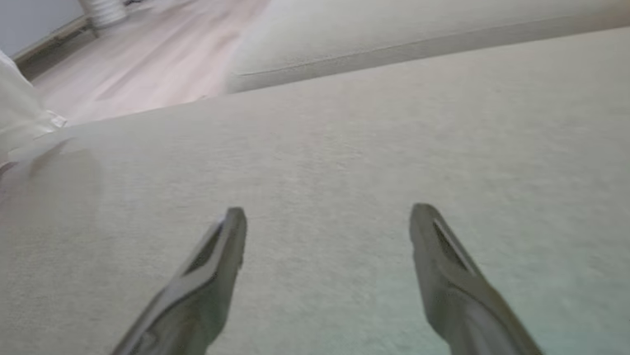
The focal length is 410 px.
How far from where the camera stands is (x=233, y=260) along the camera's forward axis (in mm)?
93

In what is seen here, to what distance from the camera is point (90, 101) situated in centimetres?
173.8

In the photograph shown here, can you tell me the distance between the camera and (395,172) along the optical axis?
8.52 inches

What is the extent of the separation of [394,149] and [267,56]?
14.85 inches

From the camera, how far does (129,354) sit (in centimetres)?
6.7

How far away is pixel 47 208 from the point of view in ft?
0.919

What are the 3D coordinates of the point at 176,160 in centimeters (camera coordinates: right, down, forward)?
(-9.7, -1.2, 28.8)

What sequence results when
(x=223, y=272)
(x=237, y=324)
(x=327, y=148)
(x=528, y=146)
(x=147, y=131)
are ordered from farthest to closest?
(x=147, y=131), (x=327, y=148), (x=528, y=146), (x=237, y=324), (x=223, y=272)

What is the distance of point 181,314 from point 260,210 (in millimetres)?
142

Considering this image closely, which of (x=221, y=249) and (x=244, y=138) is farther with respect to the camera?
(x=244, y=138)

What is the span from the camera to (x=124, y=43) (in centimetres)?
248.2

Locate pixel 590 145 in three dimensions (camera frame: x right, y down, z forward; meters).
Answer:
(0.138, -0.016, 0.199)

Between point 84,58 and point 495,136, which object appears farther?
point 84,58

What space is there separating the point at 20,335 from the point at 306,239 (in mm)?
144

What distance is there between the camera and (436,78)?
304mm

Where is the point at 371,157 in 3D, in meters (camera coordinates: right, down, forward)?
(0.032, -0.011, 0.232)

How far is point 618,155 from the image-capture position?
0.190 meters

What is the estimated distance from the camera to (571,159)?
194 mm

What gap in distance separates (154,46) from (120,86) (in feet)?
1.710

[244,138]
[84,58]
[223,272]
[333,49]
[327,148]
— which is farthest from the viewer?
[84,58]

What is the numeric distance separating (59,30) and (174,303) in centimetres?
302.3

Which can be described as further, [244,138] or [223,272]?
[244,138]

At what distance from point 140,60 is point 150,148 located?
1.988 m
